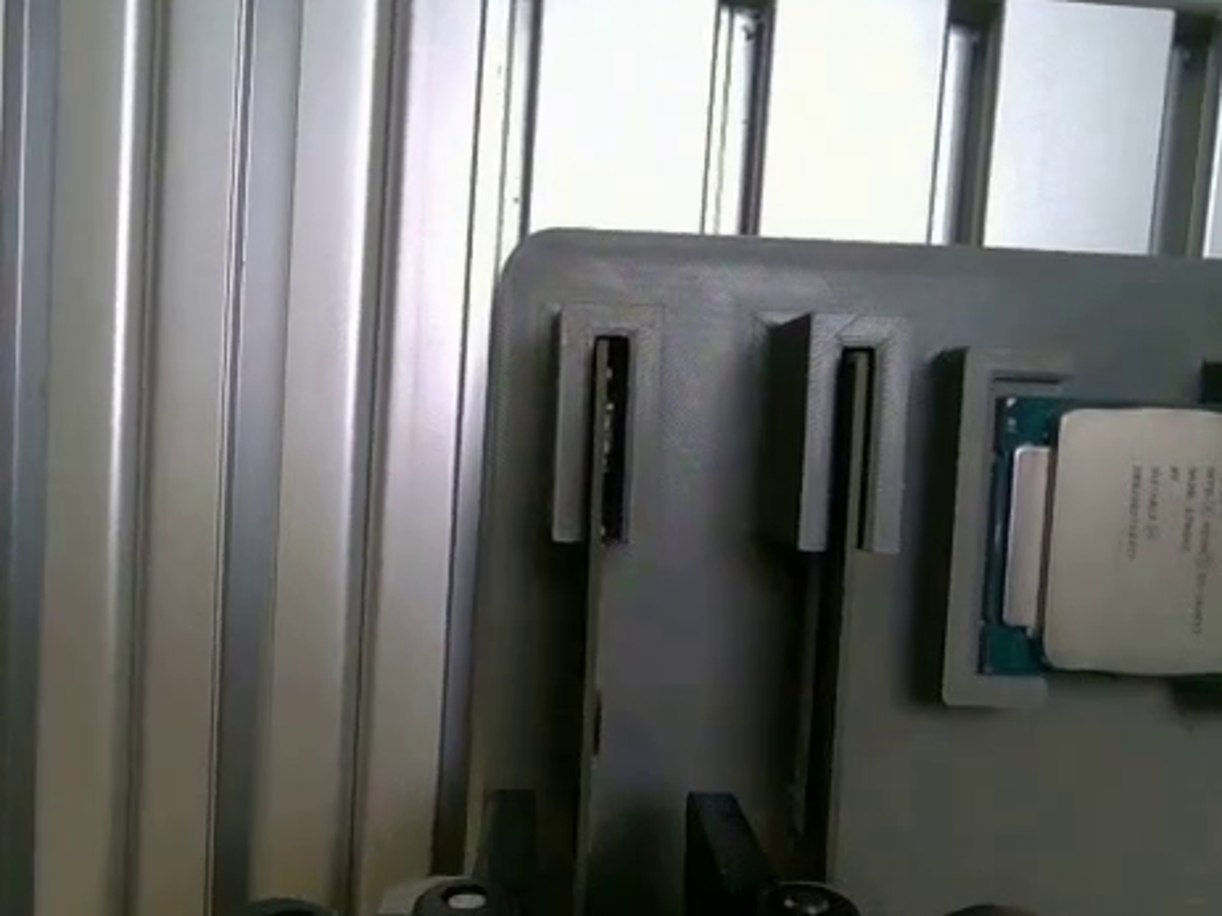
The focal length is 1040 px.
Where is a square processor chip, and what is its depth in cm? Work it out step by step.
Pixel: (1149, 534)
Edges: (1147, 674), (1156, 408)
Span in pixels = sqrt((1156 - 1147)**2 + (674 - 408)**2) = 266 px
Real span ~ 4.2 cm
Depth = focal length * real span / span in pixels = 1040 * 4.2 / 266 = 16.4 cm
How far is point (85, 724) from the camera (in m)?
0.182
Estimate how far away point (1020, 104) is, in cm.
18.0
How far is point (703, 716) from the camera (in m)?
0.176
